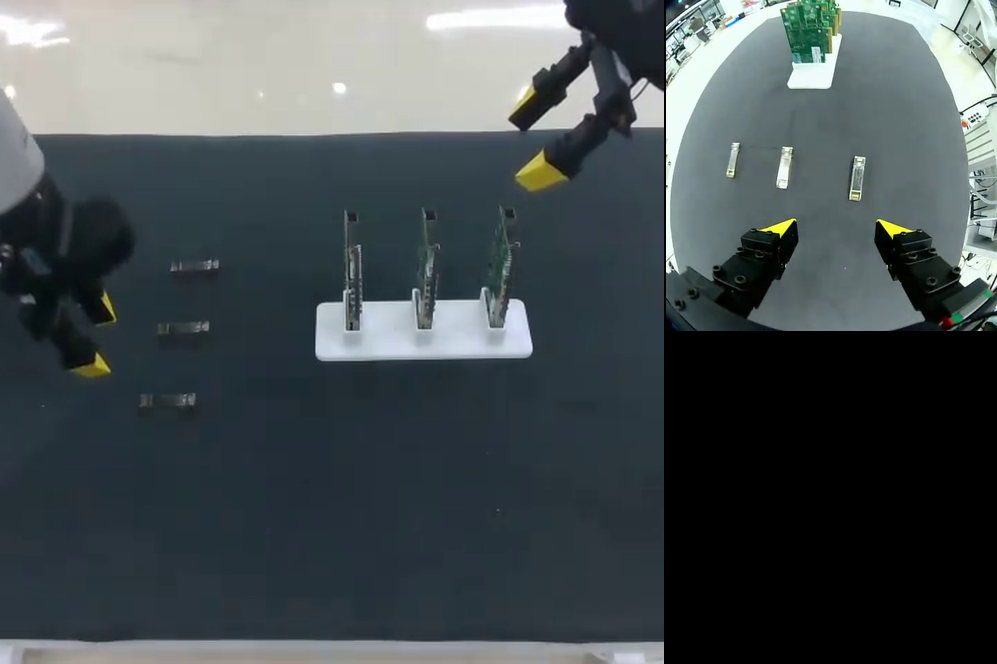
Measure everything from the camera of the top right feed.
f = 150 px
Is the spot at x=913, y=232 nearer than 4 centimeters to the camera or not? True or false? False
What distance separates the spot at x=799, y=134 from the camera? 21.2 centimeters
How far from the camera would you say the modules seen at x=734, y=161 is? 19.9 centimeters
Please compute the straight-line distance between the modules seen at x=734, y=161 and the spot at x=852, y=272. 24.7 centimeters
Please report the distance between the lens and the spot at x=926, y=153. 19.7 centimeters
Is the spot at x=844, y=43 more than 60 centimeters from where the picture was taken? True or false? False
